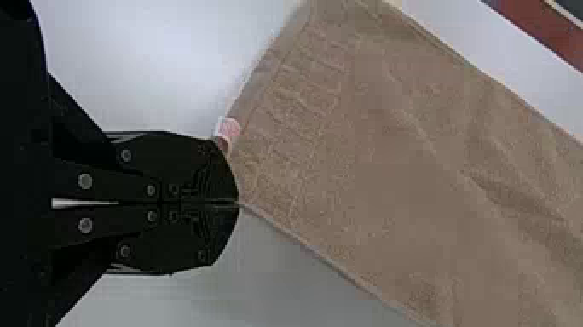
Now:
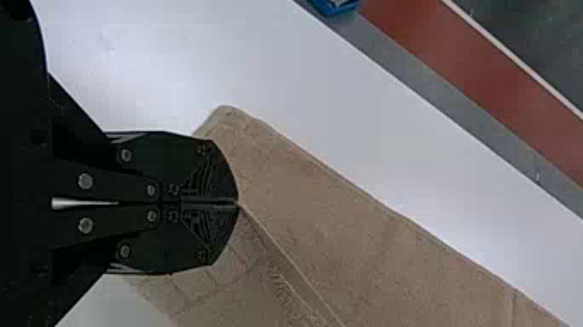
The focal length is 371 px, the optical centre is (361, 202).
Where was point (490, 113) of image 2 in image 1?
hidden
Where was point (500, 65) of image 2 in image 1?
[545, 18]
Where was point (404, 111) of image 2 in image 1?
[471, 17]
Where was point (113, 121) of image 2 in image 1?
[194, 7]
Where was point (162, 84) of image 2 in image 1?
out of view
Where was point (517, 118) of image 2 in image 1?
hidden
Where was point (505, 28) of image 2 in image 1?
out of view
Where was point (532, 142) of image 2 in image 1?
out of view
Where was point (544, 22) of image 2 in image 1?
out of view
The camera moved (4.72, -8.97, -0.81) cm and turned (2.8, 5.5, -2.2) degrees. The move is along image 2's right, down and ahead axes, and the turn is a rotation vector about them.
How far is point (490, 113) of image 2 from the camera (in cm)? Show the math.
Same point in image 1: hidden, so can't triangulate
Depth ≈ 229.4 cm
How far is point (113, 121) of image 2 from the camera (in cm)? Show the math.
Same point in image 1: (194, 7)
Lens distortion: small
With the camera's turn undone = (194, 7) rotated by (-2.8, -5.5, 2.2) degrees = (162, 14)
Parallax in y = 14 - 121 = -107 px
Pixels from centre = 14 - 202 = -188 px
Depth = (focal length × move down - pixels from centre × move ahead) / parallax = (371 × (-8.97) - (-188) × (-0.81)) / (-107) = (-3327.87 - 152.28) / (-107) = -3480.15 / (-107) = 32.5 cm
